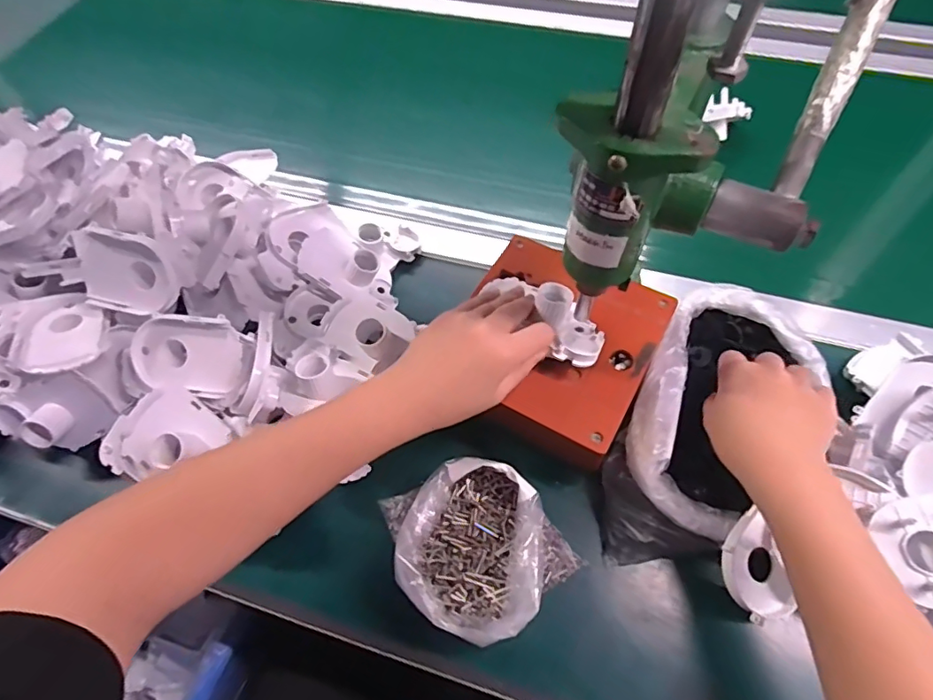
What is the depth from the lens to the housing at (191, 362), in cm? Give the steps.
Edges: (128, 350), (251, 363)
Real size across the view ≈ 10.2 cm
Size in pixels = √((251 - 128)² + (363 - 350)²) = 124 px
Focal length ≈ 530 px
Depth = focal length · real size / size in pixels = 530 · 10.2 / 124 = 43.6 cm
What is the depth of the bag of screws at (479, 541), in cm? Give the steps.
Edges: (428, 478), (523, 629)
Real size across the view ≈ 12.5 cm
Size in pixels = √((523 - 428)² + (629 - 478)²) = 178 px
Depth = focal length · real size / size in pixels = 530 · 12.5 / 178 = 37.2 cm
